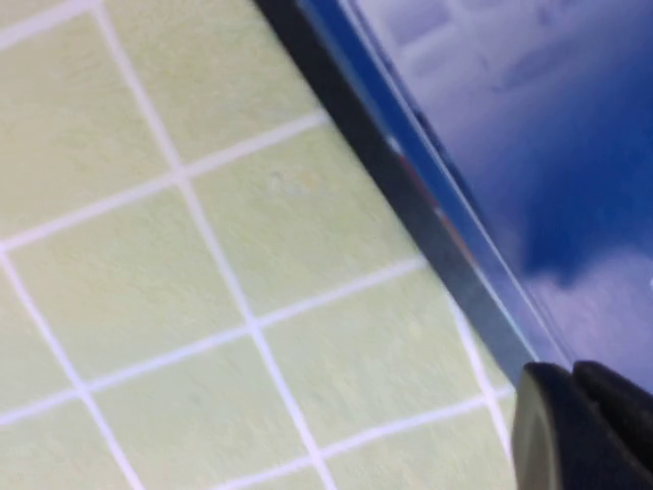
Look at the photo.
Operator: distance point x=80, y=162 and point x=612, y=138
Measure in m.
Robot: 0.145 m.
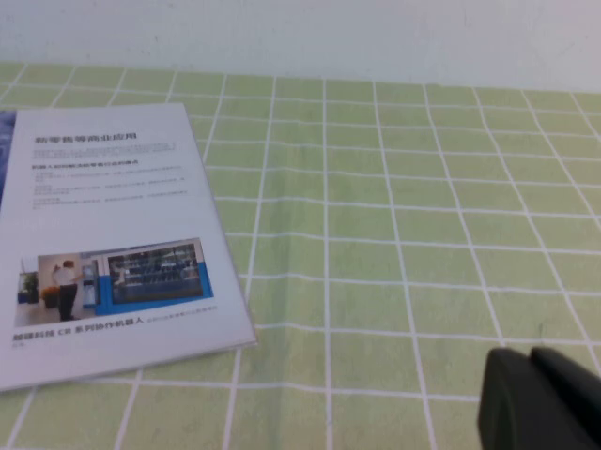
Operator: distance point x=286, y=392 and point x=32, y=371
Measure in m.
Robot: 0.126 m.
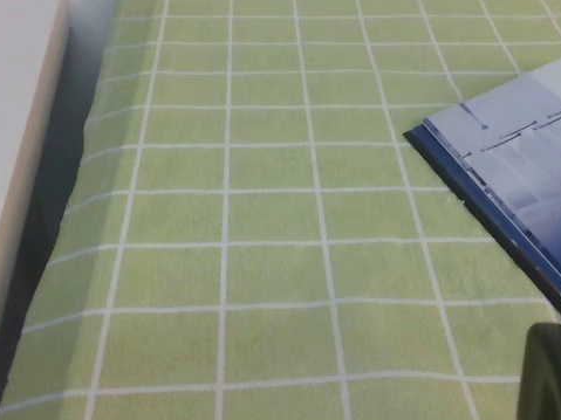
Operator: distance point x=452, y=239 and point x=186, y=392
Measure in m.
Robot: 0.160 m.
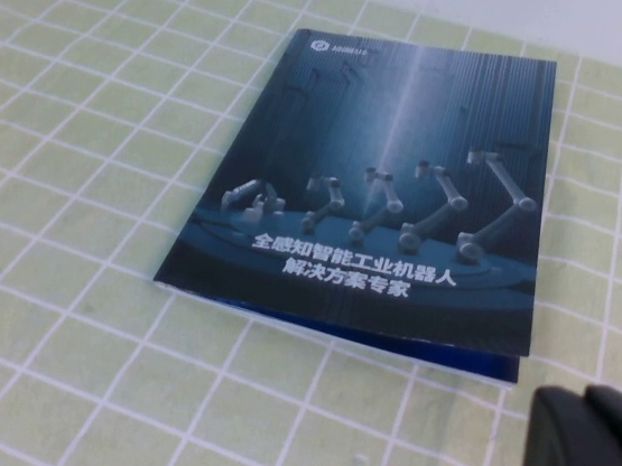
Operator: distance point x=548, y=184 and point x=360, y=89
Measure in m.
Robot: 0.157 m.
